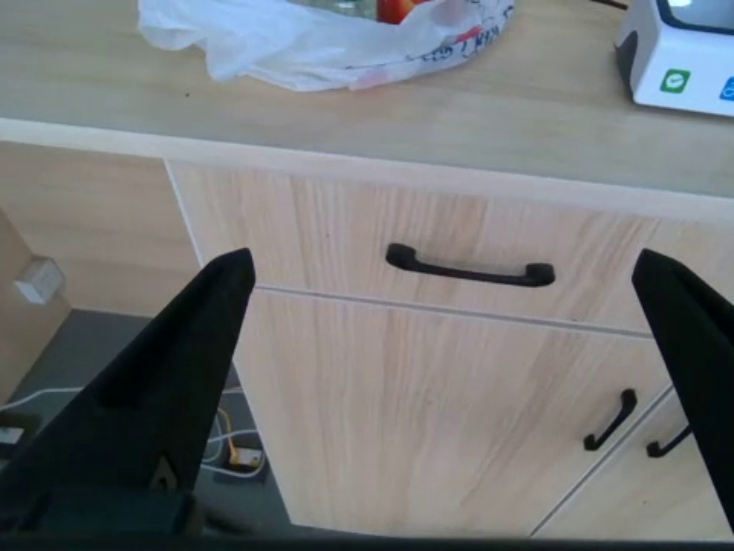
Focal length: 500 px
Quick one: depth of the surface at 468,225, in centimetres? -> 34.4 cm.
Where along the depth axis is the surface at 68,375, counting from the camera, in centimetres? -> 129.9 cm.
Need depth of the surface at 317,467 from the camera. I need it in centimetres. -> 73.2 cm.
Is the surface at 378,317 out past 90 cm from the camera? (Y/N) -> N.
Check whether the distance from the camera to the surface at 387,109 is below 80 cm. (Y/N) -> Y.
